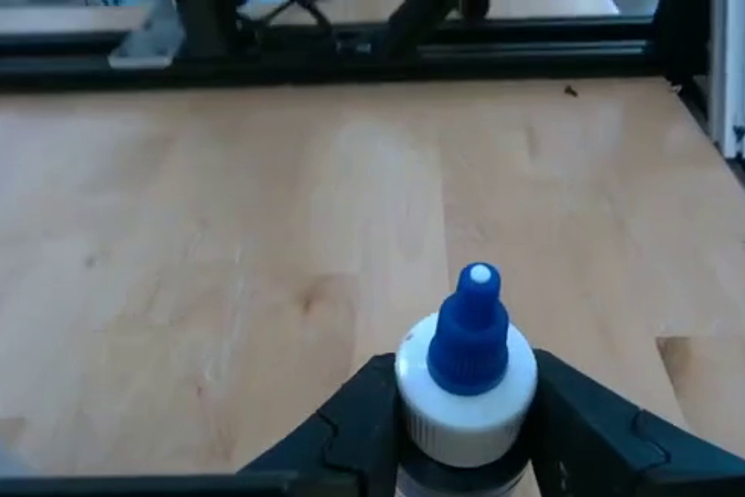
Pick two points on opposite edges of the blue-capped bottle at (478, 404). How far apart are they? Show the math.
True size ~ 2.1 cm
Opposite edges: (404, 404), (527, 405)
Apparent size = sqrt((527 - 404)**2 + (405 - 404)**2) = 123 px
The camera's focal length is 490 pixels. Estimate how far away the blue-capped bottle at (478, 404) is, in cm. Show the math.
Depth = focal length * true size / apparent size = 490 * 2.1 / 123 = 8.4 cm
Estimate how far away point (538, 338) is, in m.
0.23
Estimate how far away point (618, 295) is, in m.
0.25
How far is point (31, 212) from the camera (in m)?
0.31
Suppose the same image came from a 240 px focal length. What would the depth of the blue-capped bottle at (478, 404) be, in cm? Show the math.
Depth = focal length * true size / apparent size = 240 * 2.1 / 123 = 4.1 cm
